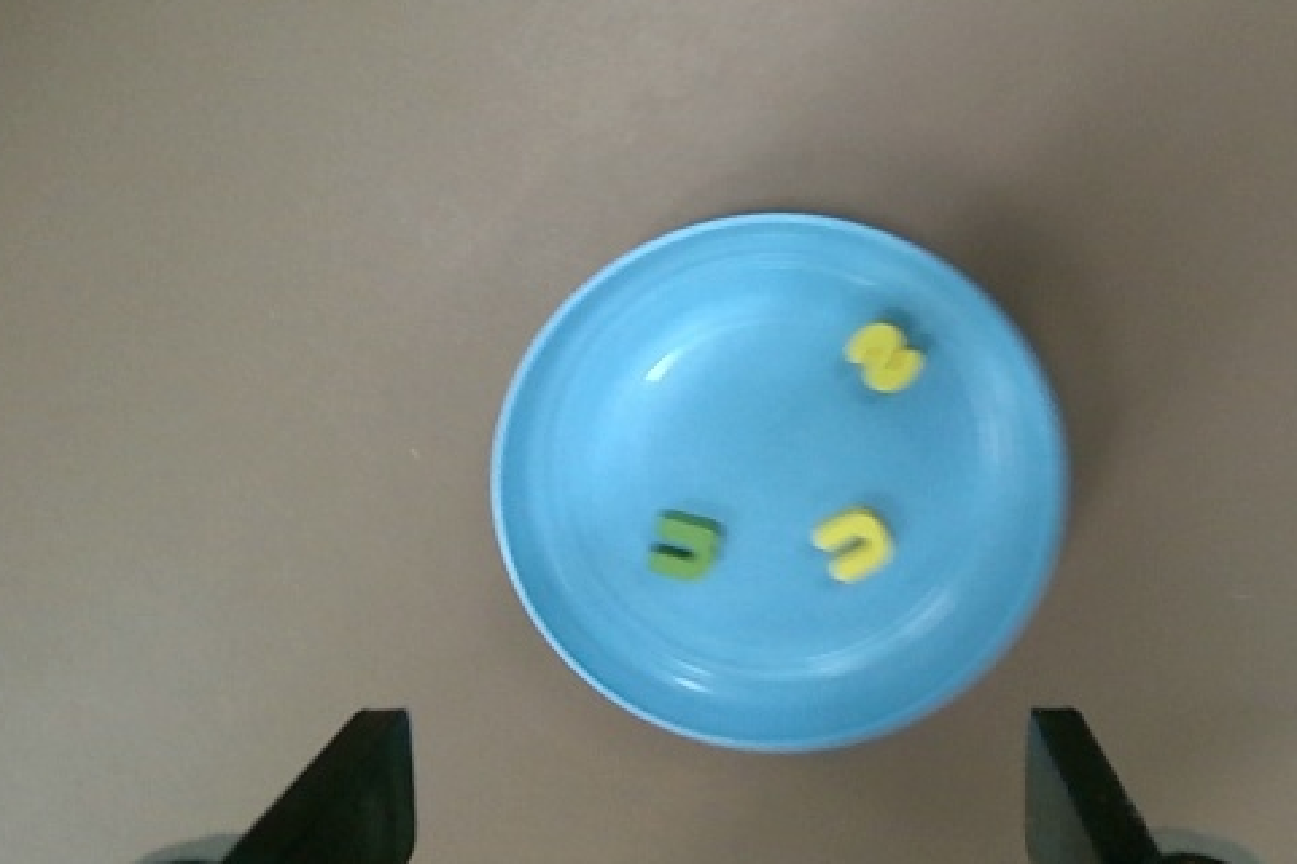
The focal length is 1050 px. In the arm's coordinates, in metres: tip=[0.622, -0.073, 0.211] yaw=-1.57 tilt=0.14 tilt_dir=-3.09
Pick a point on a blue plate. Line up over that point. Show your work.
Blue plate: at (692, 394)
Going straight down, the gripper lands at: (754, 373)
Gap right in the picture ~ -0.022 m
Gap up in the picture ~ -0.007 m
Picture right, in the arm's axes = (cos(yaw), sin(yaw)) = (cos(-1.57), sin(-1.57)) = (0.001, -1.000)
Picture up, in the arm's axes = (-sin(yaw), cos(yaw)) = (1.000, 0.001)
Move = gap right * picture right + gap up * picture up = -0.022 * (0.001, -1.000) + (-0.007) * (1.000, 0.001) = (-0.007, 0.022) m
Goal = tip + move = (0.622, -0.073) + (-0.007, 0.022) = (0.615, -0.051) m
Length of the move = sqrt((-0.007)**2 + 0.022**2) = 0.023 m
Lined up before moving (within 0.02 m)? 0.023 >= 0.02, so no
